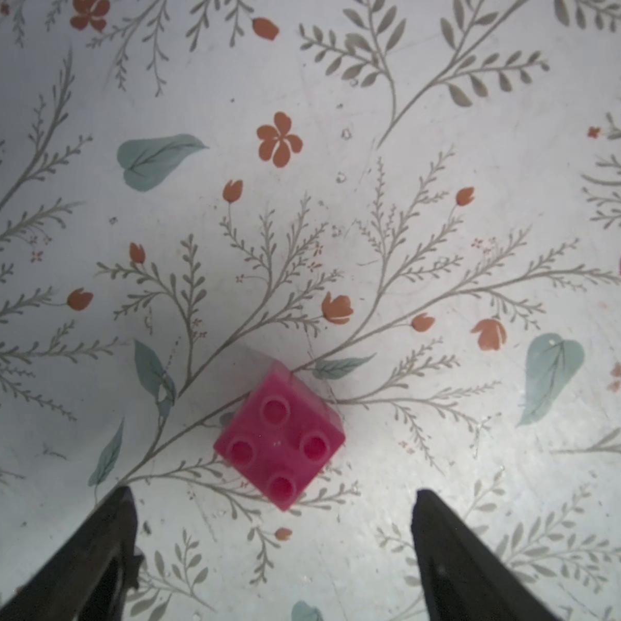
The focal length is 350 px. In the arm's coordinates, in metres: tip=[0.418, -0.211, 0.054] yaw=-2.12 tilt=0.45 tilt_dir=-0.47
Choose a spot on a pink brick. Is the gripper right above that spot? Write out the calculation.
Pink brick: at (279, 447)
Where the gripper would land: (286, 481)
Gap right in the picture ≈ -0.001 m
Gap up in the picture ≈ 0.010 m
Picture right, in the arm's axes = (cos(yaw), sin(yaw)) = (cos(-2.12), sin(-2.12)) = (-0.522, -0.853)
Picture up, in the arm's axes = (-sin(yaw), cos(yaw)) = (0.853, -0.522)
Move = gap right × picture right + gap up × picture up = -0.001 × (-0.522, -0.853) + 0.010 × (0.853, -0.522) = (0.009, -0.004) m
Goal = tip + move = (0.418, -0.211) + (0.009, -0.004) = (0.427, -0.215) m
Distance to move = √(0.009² + (-0.004)²) = 0.010 m
Lined up (within 0.02 m)? 0.010 < 0.02, so yes
